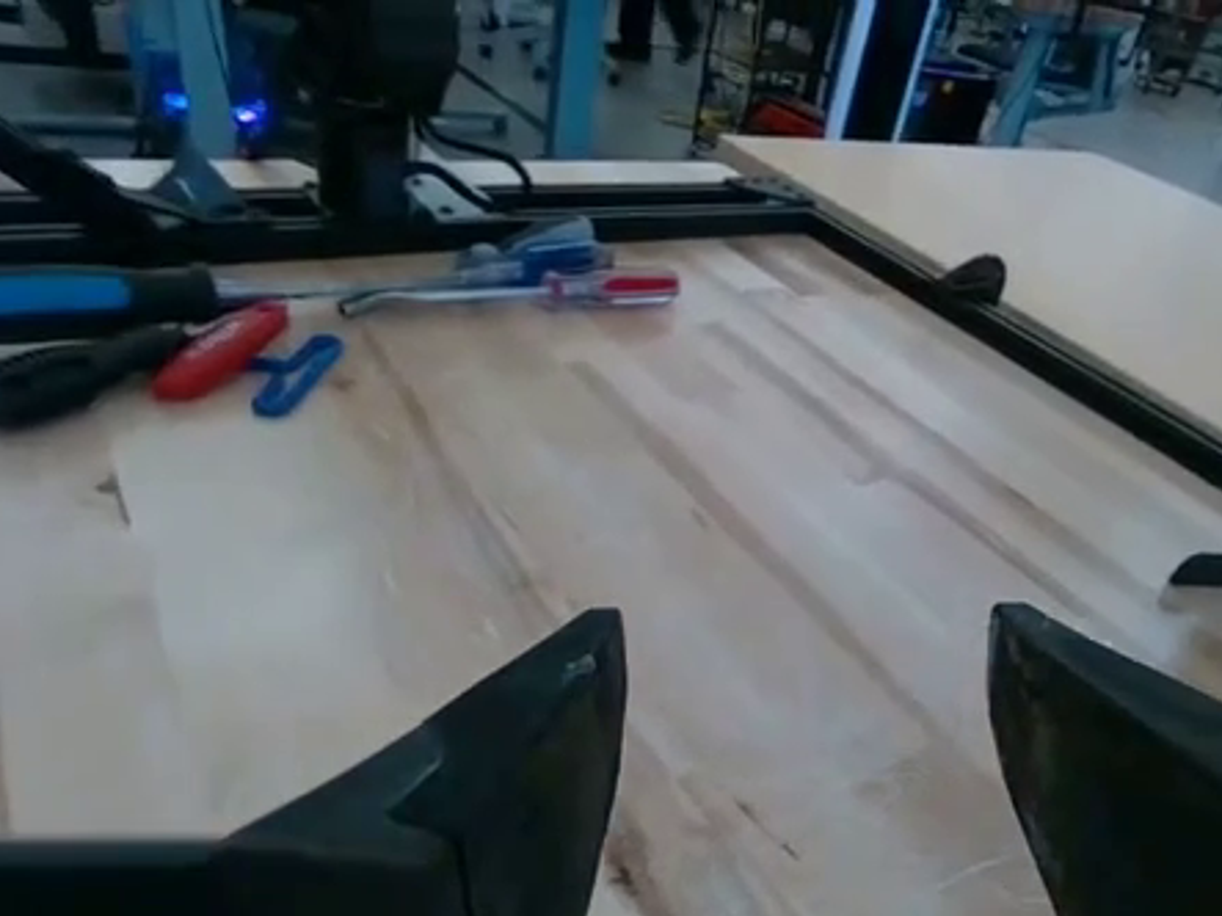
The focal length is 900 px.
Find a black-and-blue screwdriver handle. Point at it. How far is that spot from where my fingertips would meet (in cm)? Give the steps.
Where the fingertips would meet: at (819, 642), depth ≈ 10.9 cm
Black-and-blue screwdriver handle: at (48, 302), depth ≈ 39.5 cm
Forward = object depth − fingertip depth = 39.5 − 10.9 = 28.6 cm
Right of the fingertips ≈ -31.5 cm
Down from the fingertips ≈ -10.2 cm
Total distance = √(forward² + right² + down²) = √(28.6² + (-31.5)² + (-10.2)²) = 43.8 cm
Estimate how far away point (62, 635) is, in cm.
29.2
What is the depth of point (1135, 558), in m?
0.457
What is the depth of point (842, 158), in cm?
103.8
